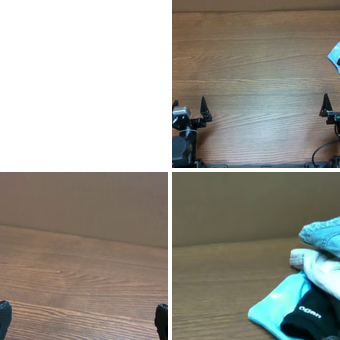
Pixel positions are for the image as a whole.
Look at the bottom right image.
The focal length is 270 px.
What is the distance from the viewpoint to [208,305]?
0.427 m

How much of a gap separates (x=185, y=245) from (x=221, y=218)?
0.108 m

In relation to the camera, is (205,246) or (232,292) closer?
(232,292)

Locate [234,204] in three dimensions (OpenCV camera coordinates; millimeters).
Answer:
(-49, -112, 603)

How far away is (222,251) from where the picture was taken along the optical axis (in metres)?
0.597

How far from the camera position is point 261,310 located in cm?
40.7

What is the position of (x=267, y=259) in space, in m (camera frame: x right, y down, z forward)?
(0.020, 0.007, 0.563)

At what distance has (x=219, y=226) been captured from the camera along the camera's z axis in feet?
2.038

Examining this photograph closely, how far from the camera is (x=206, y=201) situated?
586 millimetres

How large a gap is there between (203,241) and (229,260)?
0.107 meters

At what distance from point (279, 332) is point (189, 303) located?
0.149m

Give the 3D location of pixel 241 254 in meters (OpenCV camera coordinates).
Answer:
(-0.032, -0.004, 0.584)

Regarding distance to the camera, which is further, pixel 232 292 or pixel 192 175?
pixel 192 175

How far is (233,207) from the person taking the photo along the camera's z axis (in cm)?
60.7

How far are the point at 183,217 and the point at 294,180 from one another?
9.80 inches

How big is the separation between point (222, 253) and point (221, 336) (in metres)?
0.250

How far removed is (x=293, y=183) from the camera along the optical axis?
0.608 metres

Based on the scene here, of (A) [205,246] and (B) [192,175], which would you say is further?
(A) [205,246]

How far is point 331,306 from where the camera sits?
0.387m

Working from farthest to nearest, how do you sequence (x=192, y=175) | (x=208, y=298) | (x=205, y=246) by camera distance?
(x=205, y=246) → (x=192, y=175) → (x=208, y=298)

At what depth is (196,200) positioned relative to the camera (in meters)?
0.580

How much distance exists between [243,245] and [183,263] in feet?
0.475

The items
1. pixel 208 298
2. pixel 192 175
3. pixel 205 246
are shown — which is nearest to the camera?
pixel 208 298
